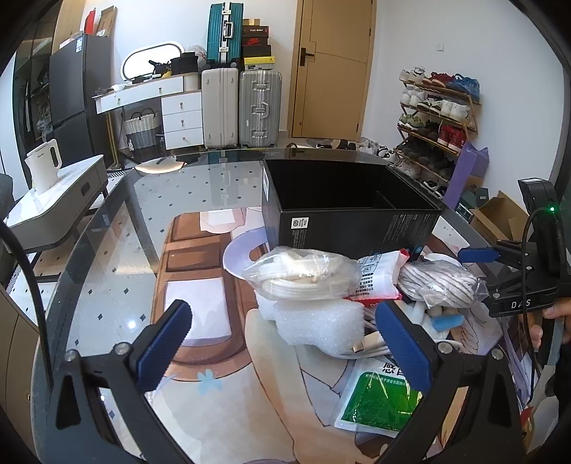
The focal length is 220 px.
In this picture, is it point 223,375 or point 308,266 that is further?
point 223,375

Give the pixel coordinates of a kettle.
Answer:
(43, 164)

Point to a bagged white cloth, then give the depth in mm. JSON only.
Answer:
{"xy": [303, 275], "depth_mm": 106}

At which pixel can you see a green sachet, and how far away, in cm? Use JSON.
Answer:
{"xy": [378, 399], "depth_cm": 10.9}

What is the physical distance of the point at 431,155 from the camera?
1346 millimetres

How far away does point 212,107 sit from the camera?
1475 mm

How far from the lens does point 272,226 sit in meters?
0.20

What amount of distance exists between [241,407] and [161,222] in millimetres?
252

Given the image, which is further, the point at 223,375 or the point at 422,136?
the point at 422,136

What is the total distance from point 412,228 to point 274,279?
16.8cm

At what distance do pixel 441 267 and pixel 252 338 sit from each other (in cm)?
16.0

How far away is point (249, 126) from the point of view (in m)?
1.65

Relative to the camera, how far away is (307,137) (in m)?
2.32

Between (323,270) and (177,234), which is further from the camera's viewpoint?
(177,234)

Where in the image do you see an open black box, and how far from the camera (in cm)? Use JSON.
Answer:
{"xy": [350, 211], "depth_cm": 17.3}

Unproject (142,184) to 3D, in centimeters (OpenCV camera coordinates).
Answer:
(-28.8, -10.7, 37.0)

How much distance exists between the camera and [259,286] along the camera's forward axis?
0.11 meters

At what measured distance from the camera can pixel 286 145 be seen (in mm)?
2059

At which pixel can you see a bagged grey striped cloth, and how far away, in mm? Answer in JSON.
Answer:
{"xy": [439, 281], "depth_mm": 123}

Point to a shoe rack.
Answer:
(435, 118)

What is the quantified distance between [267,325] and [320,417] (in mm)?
84

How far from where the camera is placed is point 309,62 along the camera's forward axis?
1.75 meters

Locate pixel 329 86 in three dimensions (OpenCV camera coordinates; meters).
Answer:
(0.496, -1.659, 1.972)
